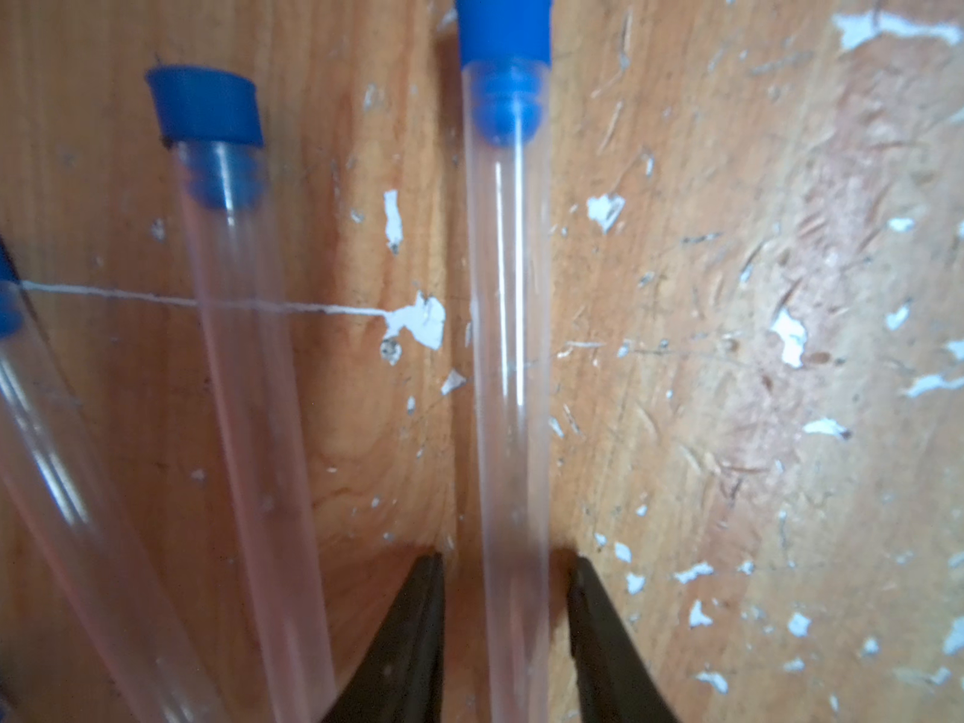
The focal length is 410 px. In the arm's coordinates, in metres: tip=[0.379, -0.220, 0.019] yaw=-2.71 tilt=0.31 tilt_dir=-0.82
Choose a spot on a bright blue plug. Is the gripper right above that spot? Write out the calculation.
Bright blue plug: at (505, 37)
Where the gripper would land: (512, 578)
Gap right in the image ≈ 0.000 m
Gap up in the image ≈ 0.103 m
Image right, in the arm's axes = (cos(yaw), sin(yaw)) = (cos(-2.71), sin(-2.71)) = (-0.908, -0.418)
Image up, in the arm's axes = (-sin(yaw), cos(yaw)) = (0.418, -0.908)
Move = gap right × image right + gap up × image up = 0.000 × (-0.908, -0.418) + 0.103 × (0.418, -0.908) = (0.043, -0.094) m
New position = tip + move = (0.379, -0.220) + (0.043, -0.094) = (0.422, -0.314) m
Length of the move = √(0.043² + (-0.094)²) = 0.103 m
Lined up (within 0.02 m)? 0.103 ≥ 0.02, so no
